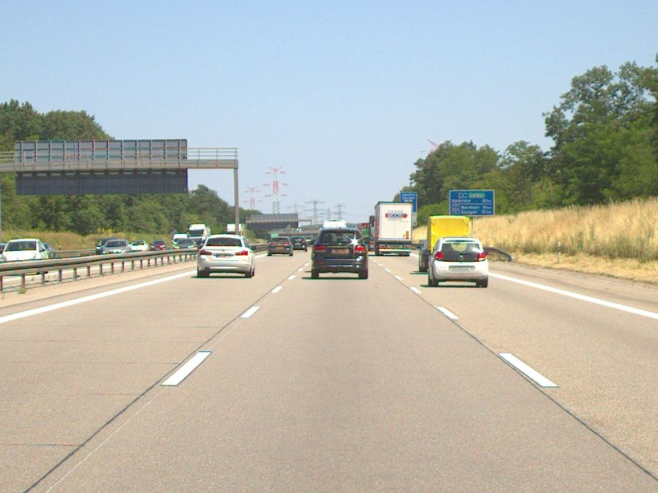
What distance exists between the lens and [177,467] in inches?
565

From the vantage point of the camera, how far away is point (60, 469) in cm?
1413

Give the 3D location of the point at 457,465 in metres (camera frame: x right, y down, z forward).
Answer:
(0.83, 1.41, 14.56)

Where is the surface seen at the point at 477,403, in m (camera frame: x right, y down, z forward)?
(1.32, 1.38, 19.77)

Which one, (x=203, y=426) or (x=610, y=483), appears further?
(x=203, y=426)

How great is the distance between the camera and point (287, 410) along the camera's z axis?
62.0 feet

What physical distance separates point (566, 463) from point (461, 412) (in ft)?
14.2

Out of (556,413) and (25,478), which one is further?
(556,413)

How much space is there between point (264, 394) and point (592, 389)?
3.28 meters

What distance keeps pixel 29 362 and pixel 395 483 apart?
12468 millimetres

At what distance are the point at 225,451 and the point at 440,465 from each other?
1709 millimetres

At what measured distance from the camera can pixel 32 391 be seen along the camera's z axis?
808 inches

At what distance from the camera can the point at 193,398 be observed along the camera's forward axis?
2007cm

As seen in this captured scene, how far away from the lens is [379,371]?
2422cm

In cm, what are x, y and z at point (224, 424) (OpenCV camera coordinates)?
(-82, 139, 1764)

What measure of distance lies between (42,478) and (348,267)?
61.0 m

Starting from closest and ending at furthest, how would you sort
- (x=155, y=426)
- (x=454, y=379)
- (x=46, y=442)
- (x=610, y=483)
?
1. (x=610, y=483)
2. (x=46, y=442)
3. (x=155, y=426)
4. (x=454, y=379)

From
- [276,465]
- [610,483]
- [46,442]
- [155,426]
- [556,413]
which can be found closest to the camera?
[610,483]

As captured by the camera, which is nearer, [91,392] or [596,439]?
[596,439]

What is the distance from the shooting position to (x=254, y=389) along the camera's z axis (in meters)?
21.1

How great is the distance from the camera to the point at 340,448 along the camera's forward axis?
15.6 meters

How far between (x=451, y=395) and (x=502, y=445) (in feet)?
15.3

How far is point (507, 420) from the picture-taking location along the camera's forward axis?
59.1 feet
